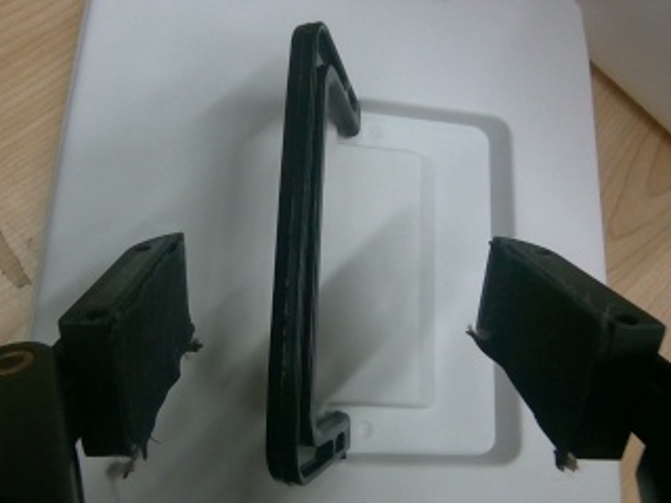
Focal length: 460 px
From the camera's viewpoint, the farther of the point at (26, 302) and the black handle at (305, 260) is the point at (26, 302).
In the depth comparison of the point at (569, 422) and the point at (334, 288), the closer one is the point at (569, 422).
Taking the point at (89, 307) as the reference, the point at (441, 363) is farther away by 7.7 cm.
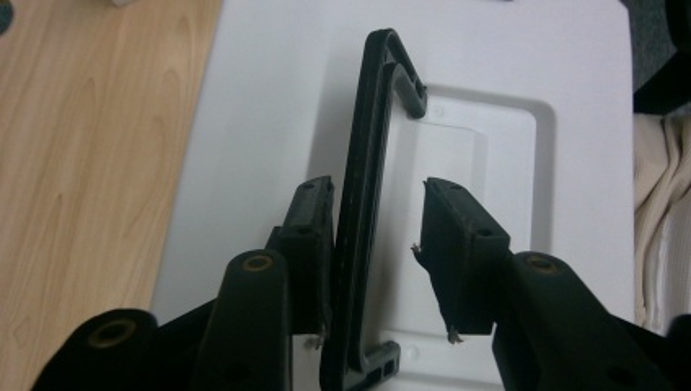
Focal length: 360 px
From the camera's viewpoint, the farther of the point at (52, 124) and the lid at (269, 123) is the point at (52, 124).
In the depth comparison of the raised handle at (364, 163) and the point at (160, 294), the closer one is the raised handle at (364, 163).
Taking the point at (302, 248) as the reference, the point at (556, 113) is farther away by 7.0 cm.
